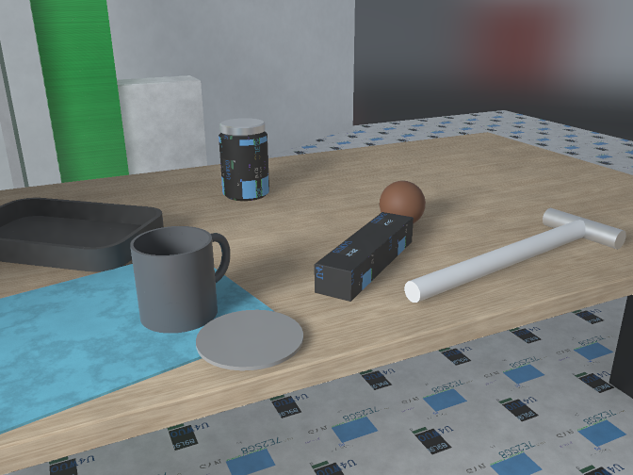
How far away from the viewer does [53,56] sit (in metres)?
2.028

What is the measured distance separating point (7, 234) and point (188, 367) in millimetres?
448

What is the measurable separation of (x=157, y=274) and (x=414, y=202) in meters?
0.401

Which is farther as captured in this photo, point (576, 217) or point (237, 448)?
point (237, 448)

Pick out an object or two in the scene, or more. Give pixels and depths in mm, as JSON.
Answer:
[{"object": "ball", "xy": [403, 200], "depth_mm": 836}, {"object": "coaster", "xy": [250, 339], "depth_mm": 581}, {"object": "hammer", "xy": [515, 253], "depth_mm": 734}, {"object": "jar", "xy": [244, 159], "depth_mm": 955}]

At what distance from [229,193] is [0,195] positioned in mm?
397

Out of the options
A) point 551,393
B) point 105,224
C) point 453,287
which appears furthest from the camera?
point 551,393

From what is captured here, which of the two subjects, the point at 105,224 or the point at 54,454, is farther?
the point at 105,224

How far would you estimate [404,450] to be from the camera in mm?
1691

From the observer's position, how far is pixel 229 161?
3.154 feet

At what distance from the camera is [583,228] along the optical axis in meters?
0.812

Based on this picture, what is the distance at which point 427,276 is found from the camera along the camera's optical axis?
664 mm

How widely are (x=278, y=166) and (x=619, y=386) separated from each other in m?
1.441

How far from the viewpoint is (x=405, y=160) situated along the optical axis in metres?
1.217

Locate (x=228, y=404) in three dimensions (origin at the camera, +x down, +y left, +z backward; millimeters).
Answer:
(148, 78, -531)

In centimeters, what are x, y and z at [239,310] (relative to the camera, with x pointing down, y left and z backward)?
(7.8, 8.2, -64.2)

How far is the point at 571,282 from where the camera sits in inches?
27.76

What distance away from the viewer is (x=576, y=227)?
0.805 meters
